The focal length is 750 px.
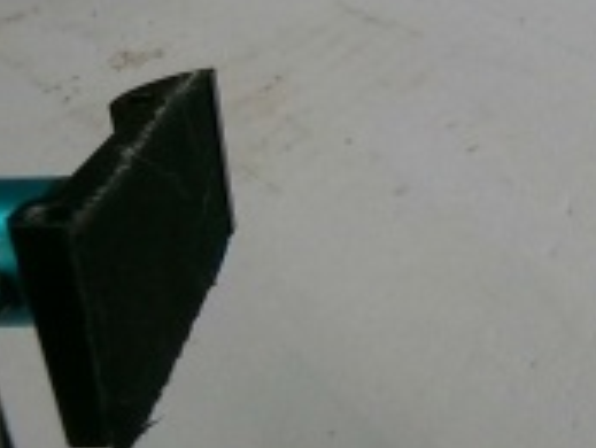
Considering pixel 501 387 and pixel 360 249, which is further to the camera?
pixel 360 249

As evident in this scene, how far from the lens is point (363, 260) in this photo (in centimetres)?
23.1

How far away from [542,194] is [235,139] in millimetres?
111

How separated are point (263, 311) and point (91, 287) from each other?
14.7 centimetres

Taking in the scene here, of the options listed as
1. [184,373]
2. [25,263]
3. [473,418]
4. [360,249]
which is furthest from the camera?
[360,249]

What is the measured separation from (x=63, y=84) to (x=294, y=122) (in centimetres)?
9.7

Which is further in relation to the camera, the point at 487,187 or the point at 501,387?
the point at 487,187

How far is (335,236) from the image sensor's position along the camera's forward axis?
0.239m

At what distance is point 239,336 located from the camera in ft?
0.718

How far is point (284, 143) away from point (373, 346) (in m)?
0.092

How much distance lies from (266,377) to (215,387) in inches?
0.53

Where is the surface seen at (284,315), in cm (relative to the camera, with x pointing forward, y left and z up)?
(22.1, 0.3, -2.6)

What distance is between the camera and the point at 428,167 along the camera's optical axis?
0.833ft

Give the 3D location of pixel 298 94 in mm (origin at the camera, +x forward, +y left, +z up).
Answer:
(290, -1, 50)

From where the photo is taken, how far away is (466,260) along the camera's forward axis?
22.5 centimetres

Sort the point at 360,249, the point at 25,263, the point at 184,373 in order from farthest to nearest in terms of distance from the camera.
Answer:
the point at 360,249 → the point at 184,373 → the point at 25,263

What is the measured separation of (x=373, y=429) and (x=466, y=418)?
24 mm

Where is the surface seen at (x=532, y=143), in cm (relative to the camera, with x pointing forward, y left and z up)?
(25.6, -8.3, 2.8)

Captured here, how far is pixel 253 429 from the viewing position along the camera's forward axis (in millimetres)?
199

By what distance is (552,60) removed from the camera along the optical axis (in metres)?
0.287

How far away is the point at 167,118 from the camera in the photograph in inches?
3.73

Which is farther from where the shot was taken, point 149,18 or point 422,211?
point 149,18

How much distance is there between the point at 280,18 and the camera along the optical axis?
0.329 meters
